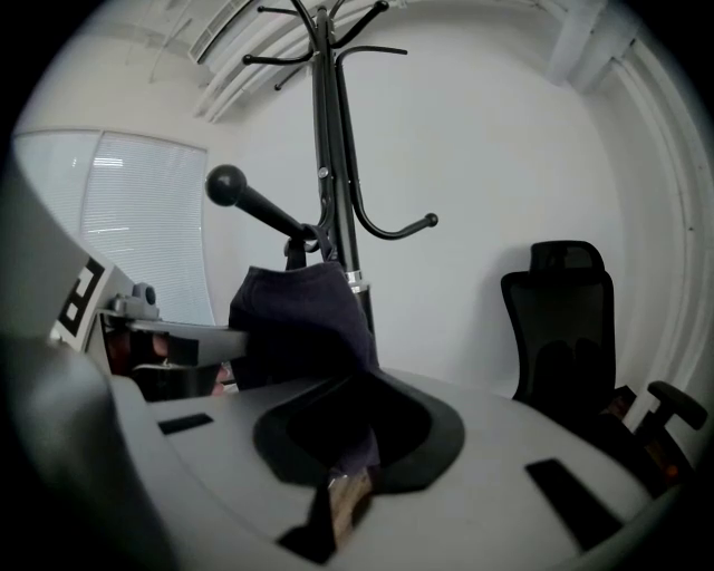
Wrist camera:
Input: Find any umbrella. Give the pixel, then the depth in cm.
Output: I can't find the umbrella in this picture.
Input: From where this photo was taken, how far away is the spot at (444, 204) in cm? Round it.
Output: Estimated at 67 centimeters.
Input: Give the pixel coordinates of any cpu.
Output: The camera can't see the cpu from here.
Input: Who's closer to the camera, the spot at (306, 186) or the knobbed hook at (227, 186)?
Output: It looks like the knobbed hook at (227, 186) is nearer.
